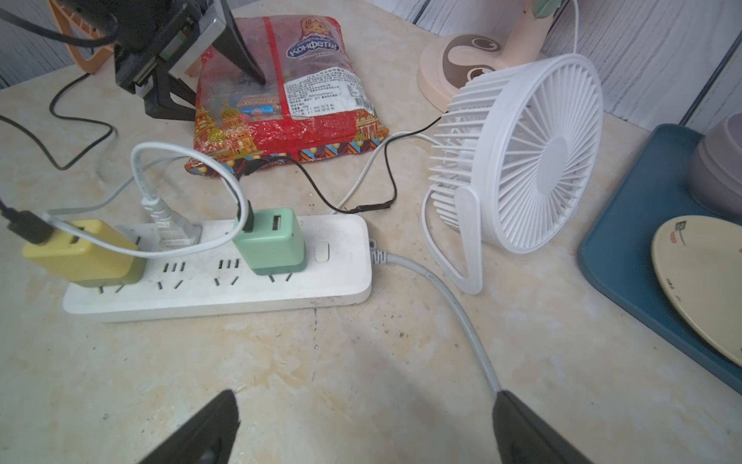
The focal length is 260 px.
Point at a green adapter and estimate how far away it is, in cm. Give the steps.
Pixel: (269, 244)
Edge pixels: (266, 209), (272, 274)
Size in the image = sqrt((272 - 266)^2 + (274 - 209)^2) = 65 px
Actual size: about 4.6 cm
Depth = focal length * actual size / size in the image = 260 * 4.6 / 65 = 18.4 cm
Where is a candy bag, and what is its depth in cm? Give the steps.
Pixel: (313, 120)
Edge pixels: (196, 105), (356, 75)
Size in the image = sqrt((356 - 196)^2 + (105 - 75)^2) = 163 px
Actual size: about 17.1 cm
Depth = focal length * actual size / size in the image = 260 * 17.1 / 163 = 27.3 cm
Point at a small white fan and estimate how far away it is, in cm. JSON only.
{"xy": [534, 161], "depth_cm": 17.9}
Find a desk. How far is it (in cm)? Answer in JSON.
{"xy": [300, 372], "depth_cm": 19.2}
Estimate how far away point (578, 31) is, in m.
0.369
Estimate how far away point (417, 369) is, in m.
0.196
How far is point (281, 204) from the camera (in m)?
0.265
